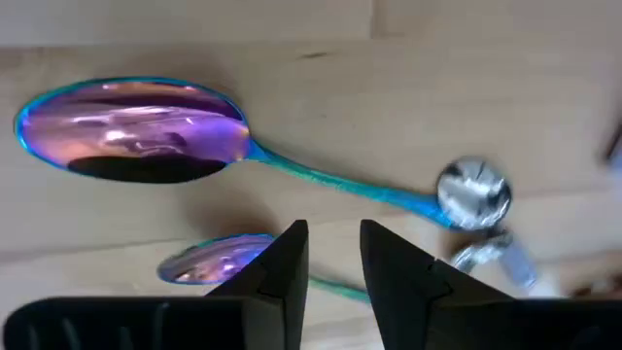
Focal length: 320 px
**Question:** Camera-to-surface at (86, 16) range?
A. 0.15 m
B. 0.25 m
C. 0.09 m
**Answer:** C

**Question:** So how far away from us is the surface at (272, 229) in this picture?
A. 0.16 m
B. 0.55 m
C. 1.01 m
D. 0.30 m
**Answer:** A

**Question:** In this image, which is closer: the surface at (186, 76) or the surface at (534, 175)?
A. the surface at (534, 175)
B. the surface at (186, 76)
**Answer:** B

